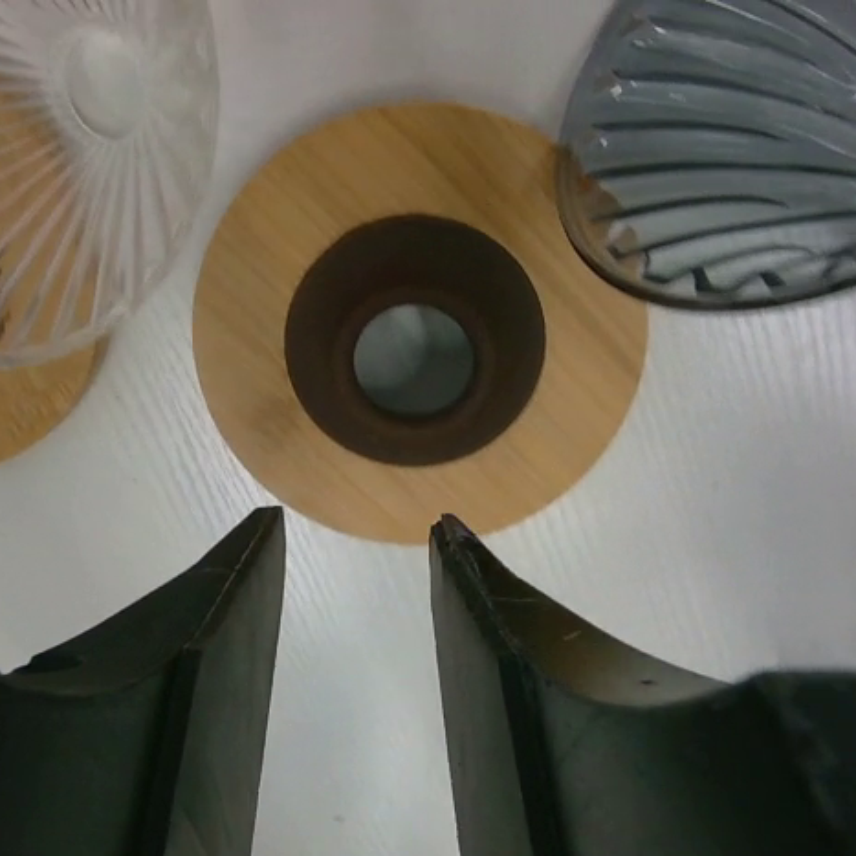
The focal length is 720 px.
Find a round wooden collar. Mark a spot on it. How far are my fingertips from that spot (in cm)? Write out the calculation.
Where the fingertips would meet: at (353, 533), depth ~ 14.9 cm
Round wooden collar: at (462, 165), depth ~ 17.2 cm
Forward = object depth - fingertip depth = 17.2 - 14.9 = 2.3 cm
Right of the fingertips ~ 2.7 cm
Down from the fingertips ~ -8.5 cm
Straight-line distance = sqrt(forward**2 + right**2 + down**2) = sqrt(2.3**2 + 2.7**2 + (-8.5)**2) = 9.2 cm
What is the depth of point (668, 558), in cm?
21.9
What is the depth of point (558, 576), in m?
0.225
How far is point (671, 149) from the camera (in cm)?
16.9
